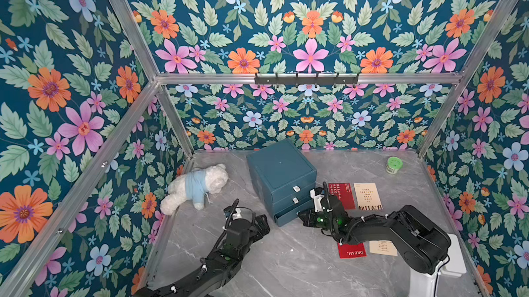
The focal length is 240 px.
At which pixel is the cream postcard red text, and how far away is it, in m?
(367, 195), 1.060 m
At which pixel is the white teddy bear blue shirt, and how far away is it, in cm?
(195, 185), 99.3 cm
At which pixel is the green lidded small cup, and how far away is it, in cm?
(394, 163), 111.4 cm
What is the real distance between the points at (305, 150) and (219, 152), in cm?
44.0
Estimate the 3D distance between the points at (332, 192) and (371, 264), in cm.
33.0
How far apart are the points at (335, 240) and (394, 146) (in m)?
0.703
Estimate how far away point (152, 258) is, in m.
0.934
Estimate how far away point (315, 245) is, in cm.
91.8
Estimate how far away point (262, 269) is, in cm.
86.4
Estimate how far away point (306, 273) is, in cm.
85.2
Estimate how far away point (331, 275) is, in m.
0.845
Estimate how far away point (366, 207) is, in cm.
102.0
